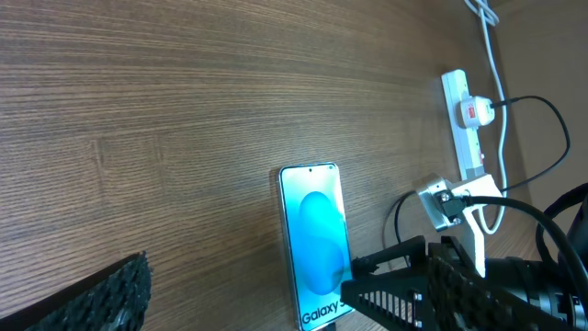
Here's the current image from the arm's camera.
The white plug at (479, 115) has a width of 5.4 cm.
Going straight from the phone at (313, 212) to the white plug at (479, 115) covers 36.2 cm.
